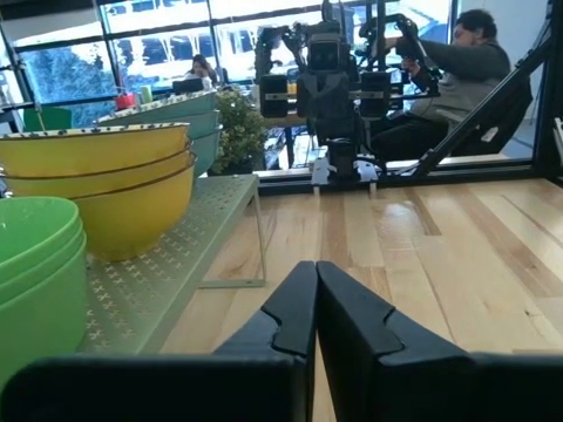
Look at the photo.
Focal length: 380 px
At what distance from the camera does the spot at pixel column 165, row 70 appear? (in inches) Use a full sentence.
The distance from the camera to the spot at pixel column 165, row 70 is 151.6 in.

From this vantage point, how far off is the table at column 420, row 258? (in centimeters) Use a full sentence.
Measured from the camera, the table at column 420, row 258 is 47.3 cm away.

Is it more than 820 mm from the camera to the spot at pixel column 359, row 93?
no

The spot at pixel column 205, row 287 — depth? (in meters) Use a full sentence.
The depth of the spot at pixel column 205, row 287 is 0.465 m.

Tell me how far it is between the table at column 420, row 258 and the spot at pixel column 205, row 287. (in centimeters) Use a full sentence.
Measured point to point, the table at column 420, row 258 and the spot at pixel column 205, row 287 are 26.9 cm apart.

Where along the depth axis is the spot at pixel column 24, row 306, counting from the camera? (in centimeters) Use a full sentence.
The distance from the camera to the spot at pixel column 24, row 306 is 12.4 cm.

